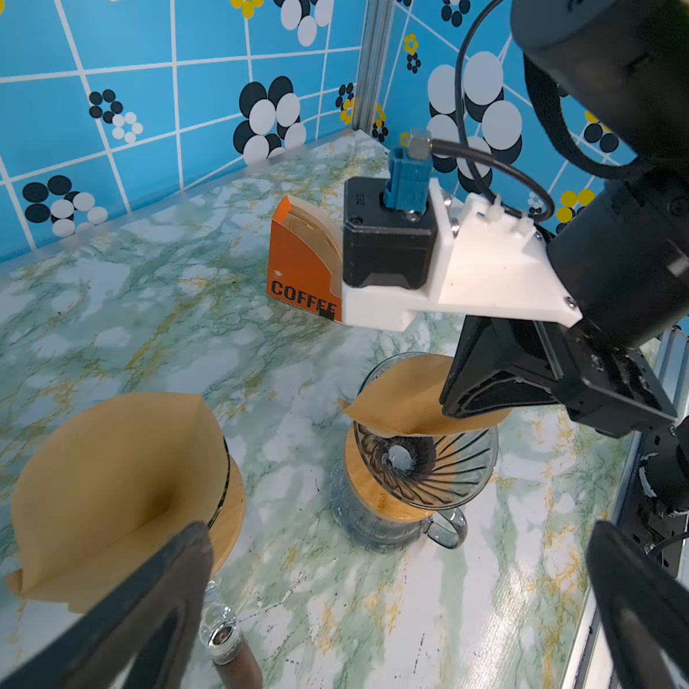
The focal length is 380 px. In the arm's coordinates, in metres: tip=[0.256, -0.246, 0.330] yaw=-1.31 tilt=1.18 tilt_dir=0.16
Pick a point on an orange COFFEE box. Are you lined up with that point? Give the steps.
Orange COFFEE box: pixel (299, 271)
Spot straight below the gripper: (306, 635)
Error right in the image ≈ -0.058 m
Error up in the image ≈ 0.329 m
Image right, in the arm's axes = (cos(yaw), sin(yaw)) = (cos(-1.31), sin(-1.31)) = (0.258, -0.966)
Image up, in the arm's axes = (-sin(yaw), cos(yaw)) = (0.966, 0.258)
Move = error right × image right + error up × image up = -0.058 × (0.258, -0.966) + 0.329 × (0.966, 0.258) = (0.303, 0.141) m
Target = tip + move = (0.256, -0.246) + (0.303, 0.141) = (0.559, -0.105) m
Length of the move = √(0.303² + 0.141²) = 0.334 m
Lined up (within 0.02 m)? 0.334 ≥ 0.02, so no
